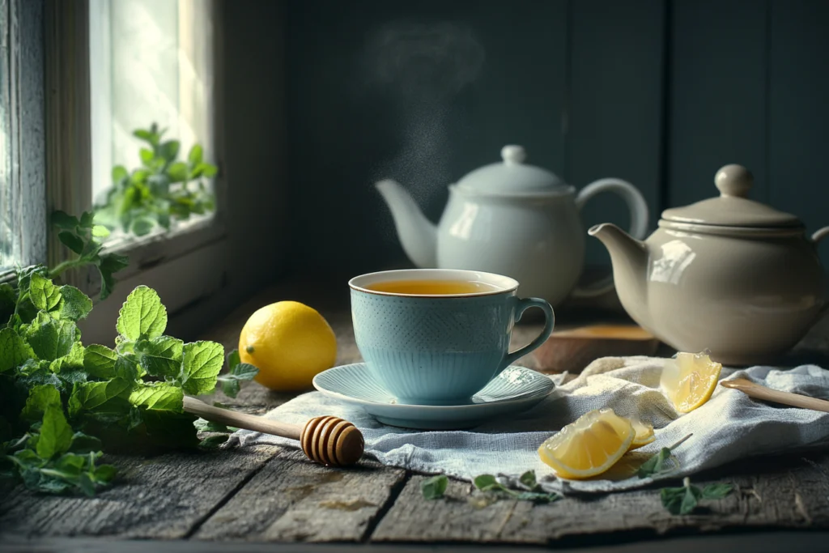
(1) How far does the light blue teacup lie from the point of view of this shot, in cm?
Solution: about 85.6 centimeters
(2) Give me a length estimate for the light blue teacup. I need it in cm.
Solution: about 11.7 centimeters
(3) If you measured the longest edge of the white teapot at (x=510, y=225) and of the saucer at (x=436, y=416), which would be greater?
Solution: the white teapot
